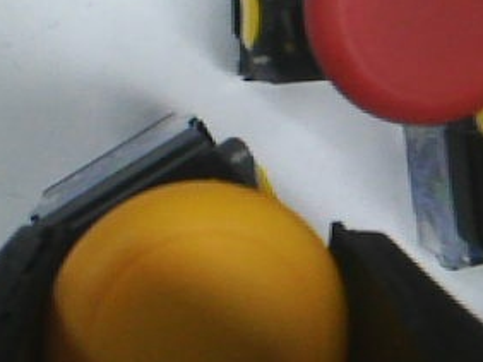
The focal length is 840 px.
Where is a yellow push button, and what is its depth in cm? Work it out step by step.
Position in the image: (196, 335)
Edge pixels: (48, 337), (346, 337)
Span in the image = 346 - 48 = 298 px
True span ≈ 3.8 cm
Distance = focal length × true span / span in the image = 840 × 3.8 / 298 = 10.7 cm
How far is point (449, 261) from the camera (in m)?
0.20
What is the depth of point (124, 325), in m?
0.10
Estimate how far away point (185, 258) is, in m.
0.10
